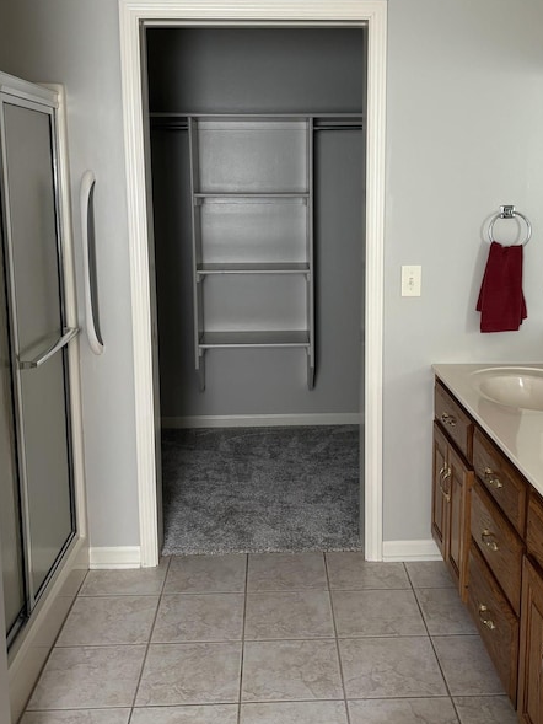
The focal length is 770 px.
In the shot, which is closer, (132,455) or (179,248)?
(132,455)

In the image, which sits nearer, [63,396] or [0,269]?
[0,269]

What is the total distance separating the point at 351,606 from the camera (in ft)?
9.72

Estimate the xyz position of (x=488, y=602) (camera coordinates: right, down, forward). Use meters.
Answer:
(0.66, 0.73, 2.40)

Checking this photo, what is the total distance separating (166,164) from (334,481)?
2100 mm

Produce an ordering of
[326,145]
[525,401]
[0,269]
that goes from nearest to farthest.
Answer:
[0,269]
[525,401]
[326,145]

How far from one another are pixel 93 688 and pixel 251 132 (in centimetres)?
313

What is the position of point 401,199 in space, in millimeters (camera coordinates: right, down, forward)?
(506, -633, 2949)

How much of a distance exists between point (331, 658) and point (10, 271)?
5.36ft

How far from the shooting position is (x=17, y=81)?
2.35 m

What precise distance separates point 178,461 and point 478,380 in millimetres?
2090

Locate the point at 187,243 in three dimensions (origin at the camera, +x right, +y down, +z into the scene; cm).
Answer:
(-52, -73, 471)

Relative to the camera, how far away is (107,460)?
3.21m

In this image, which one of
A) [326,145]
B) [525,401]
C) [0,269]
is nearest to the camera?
[0,269]

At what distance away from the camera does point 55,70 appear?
284 cm

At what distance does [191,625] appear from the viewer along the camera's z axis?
2879 mm

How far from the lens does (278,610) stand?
2.95 metres

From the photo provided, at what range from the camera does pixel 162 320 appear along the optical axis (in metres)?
4.83

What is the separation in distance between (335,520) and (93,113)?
2088 millimetres

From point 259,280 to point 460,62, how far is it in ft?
7.18

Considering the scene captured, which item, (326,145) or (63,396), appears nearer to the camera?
(63,396)

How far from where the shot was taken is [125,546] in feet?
10.8

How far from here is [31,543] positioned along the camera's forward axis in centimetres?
262
